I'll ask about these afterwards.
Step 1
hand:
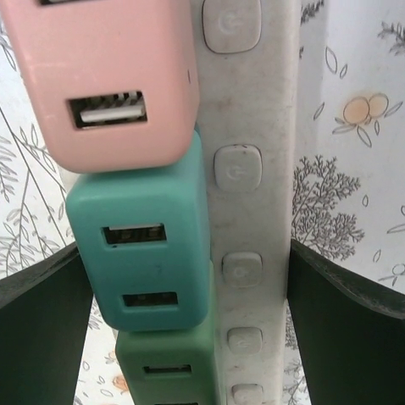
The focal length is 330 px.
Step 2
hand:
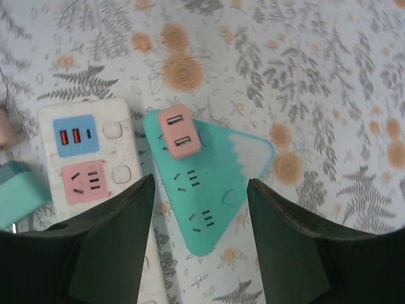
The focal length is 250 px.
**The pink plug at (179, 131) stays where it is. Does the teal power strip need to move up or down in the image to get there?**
up

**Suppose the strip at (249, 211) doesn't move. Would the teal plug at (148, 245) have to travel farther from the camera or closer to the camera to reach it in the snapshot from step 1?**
farther

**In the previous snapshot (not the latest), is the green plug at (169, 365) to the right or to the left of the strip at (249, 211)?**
left

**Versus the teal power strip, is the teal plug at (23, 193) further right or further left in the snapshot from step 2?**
left

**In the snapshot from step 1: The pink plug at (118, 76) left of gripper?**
yes

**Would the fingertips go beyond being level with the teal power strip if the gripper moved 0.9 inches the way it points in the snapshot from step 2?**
no

